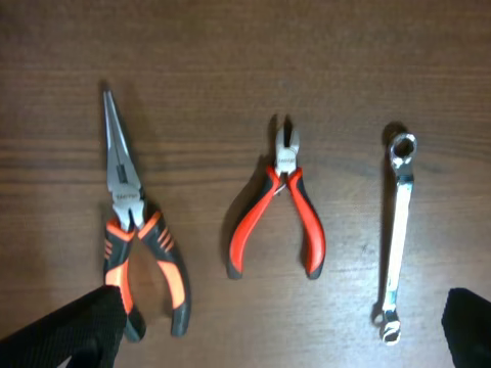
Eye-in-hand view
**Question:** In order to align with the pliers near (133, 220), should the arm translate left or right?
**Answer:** Hmm, left.

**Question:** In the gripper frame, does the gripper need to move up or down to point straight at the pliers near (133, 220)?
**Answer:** Move down.

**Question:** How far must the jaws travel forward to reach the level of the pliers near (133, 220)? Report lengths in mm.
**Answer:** 104 mm forward.

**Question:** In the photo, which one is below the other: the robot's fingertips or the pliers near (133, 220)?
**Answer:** In the photo, the robot's fingertips are below the pliers near (133, 220).

